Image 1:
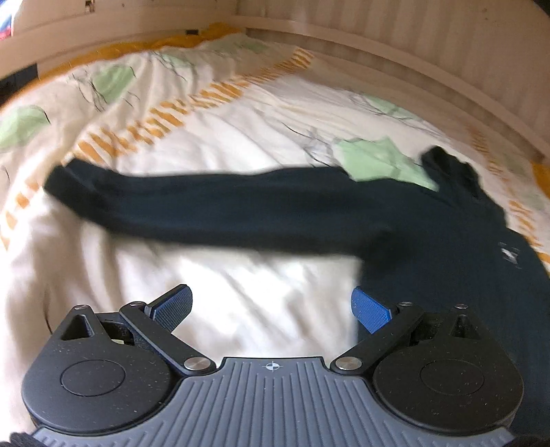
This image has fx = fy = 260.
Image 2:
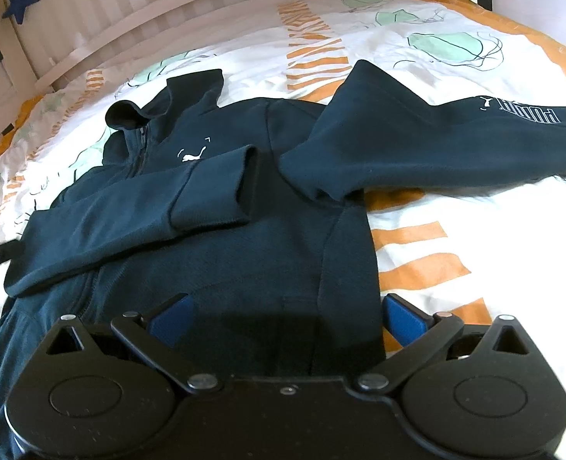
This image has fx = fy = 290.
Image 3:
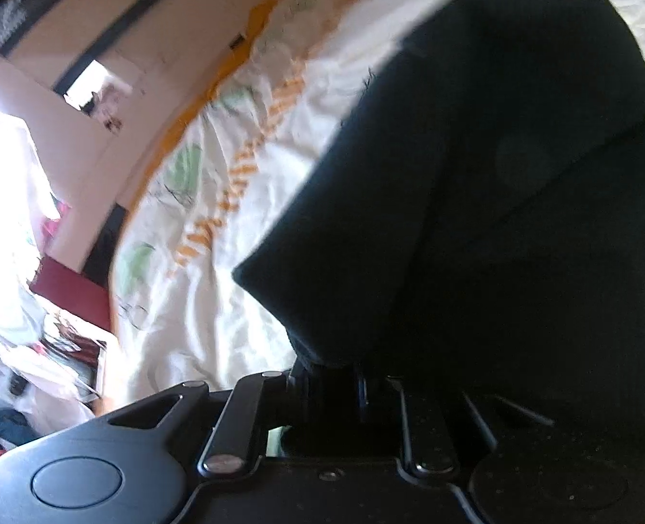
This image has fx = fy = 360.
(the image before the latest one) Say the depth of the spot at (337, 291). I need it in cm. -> Roughly 14.0 cm.
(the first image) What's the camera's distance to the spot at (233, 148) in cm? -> It's 35.4 cm away.
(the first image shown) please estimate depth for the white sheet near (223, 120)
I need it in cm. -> I'd estimate 40.3 cm.
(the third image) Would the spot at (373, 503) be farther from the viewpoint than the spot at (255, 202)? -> no
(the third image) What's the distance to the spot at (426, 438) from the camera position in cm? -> Approximately 6.3 cm.
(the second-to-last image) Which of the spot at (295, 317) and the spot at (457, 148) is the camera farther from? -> The spot at (457, 148) sits farther back.
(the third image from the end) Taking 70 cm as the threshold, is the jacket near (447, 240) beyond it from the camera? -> no
